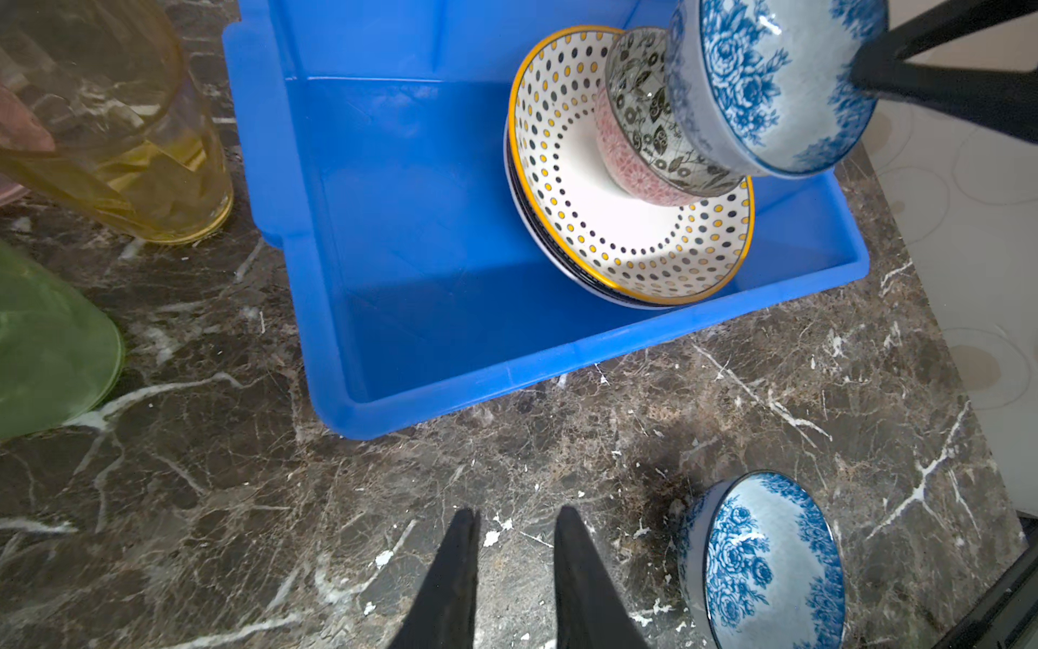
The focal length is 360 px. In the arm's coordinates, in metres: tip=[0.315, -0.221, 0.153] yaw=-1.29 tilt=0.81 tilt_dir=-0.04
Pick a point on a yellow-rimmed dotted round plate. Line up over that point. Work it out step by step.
Yellow-rimmed dotted round plate: pixel (665, 255)
Spot straight below the gripper: (434, 482)
Gap right in the picture ≈ 0.161 m
Gap up in the picture ≈ 0.150 m
Picture right, in the arm's axes = (cos(yaw), sin(yaw)) = (cos(-1.29), sin(-1.29)) = (0.277, -0.961)
Picture up, in the arm's axes = (-sin(yaw), cos(yaw)) = (0.961, 0.277)
Move = gap right × picture right + gap up × picture up = 0.161 × (0.277, -0.961) + 0.150 × (0.961, 0.277) = (0.189, -0.113) m
Target = tip + move = (0.315, -0.221) + (0.189, -0.113) = (0.504, -0.334) m
Distance to move = √(0.189² + (-0.113)²) = 0.220 m
Already lined up (within 0.02 m)? 0.220 ≥ 0.02, so no
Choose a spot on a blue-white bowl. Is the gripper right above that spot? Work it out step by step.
Blue-white bowl: pixel (758, 557)
Spot straight below the gripper: (434, 482)
Gap right in the picture ≈ 0.244 m
Gap up in the picture ≈ -0.057 m
Picture right, in the arm's axes = (cos(yaw), sin(yaw)) = (cos(-1.29), sin(-1.29)) = (0.277, -0.961)
Picture up, in the arm's axes = (-sin(yaw), cos(yaw)) = (0.961, 0.277)
Move = gap right × picture right + gap up × picture up = 0.244 × (0.277, -0.961) + (-0.057) × (0.961, 0.277) = (0.013, -0.250) m
Target = tip + move = (0.315, -0.221) + (0.013, -0.250) = (0.328, -0.471) m
Distance to move = √(0.013² + (-0.250)²) = 0.250 m
Lined up (within 0.02 m)? 0.250 ≥ 0.02, so no
